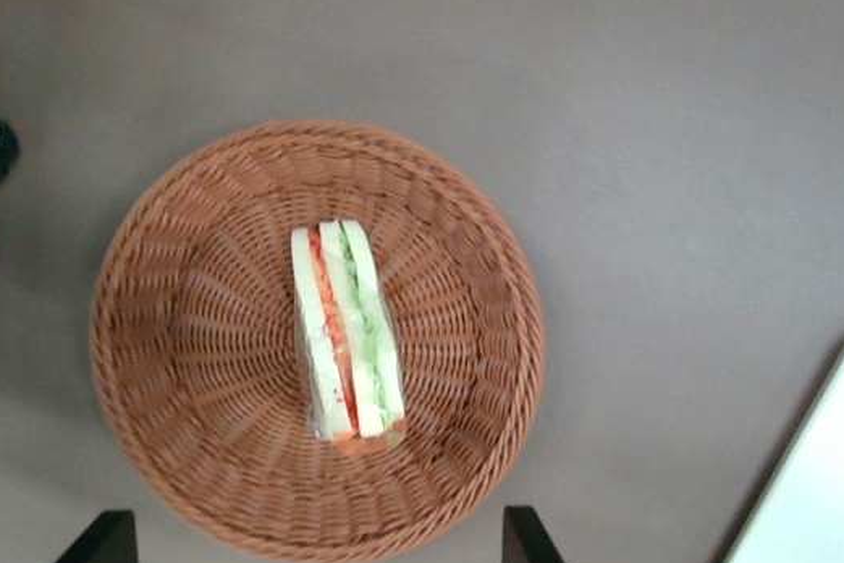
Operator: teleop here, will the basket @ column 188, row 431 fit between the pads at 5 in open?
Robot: No
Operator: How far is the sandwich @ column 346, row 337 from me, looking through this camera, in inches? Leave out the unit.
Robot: 14.2
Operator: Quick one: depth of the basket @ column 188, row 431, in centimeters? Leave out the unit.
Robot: 45.0
